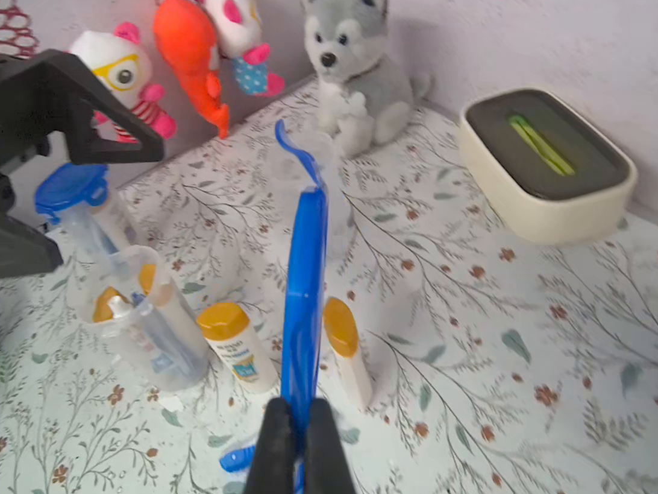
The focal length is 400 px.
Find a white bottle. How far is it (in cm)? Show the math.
Position in the image: (229, 333)
Edges: (220, 358), (259, 337)
Size in the image = √((259 - 220)² + (358 - 337)²) = 44 px
Physical size ≈ 3.8 cm
Depth = focal length · physical size / size in the image = 400 · 3.8 / 44 = 34.5 cm
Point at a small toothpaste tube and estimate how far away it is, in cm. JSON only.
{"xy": [337, 315], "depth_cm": 31.3}
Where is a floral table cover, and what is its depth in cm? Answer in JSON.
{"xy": [611, 388], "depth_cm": 34.3}
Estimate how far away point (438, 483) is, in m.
0.325
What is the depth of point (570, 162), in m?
0.433
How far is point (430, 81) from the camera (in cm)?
68.6
